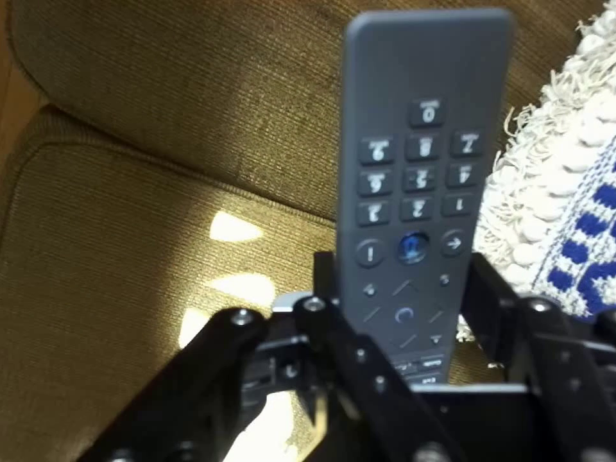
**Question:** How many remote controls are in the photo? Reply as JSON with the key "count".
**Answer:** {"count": 1}

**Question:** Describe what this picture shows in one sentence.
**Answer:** A black gripper is at a dark grey remote control above a brown couch with patches of sunlight, next to a blue and white fringed textile.

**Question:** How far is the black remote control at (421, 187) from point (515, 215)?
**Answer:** 27.1 cm

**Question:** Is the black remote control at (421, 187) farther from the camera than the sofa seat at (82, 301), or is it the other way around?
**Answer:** the sofa seat

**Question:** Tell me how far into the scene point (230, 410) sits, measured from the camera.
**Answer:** 11.3 cm

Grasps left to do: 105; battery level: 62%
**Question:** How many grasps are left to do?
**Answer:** 105 grasps

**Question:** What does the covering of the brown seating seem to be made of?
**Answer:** It seems to be made of a ribbed woven fabric, like corduroy.

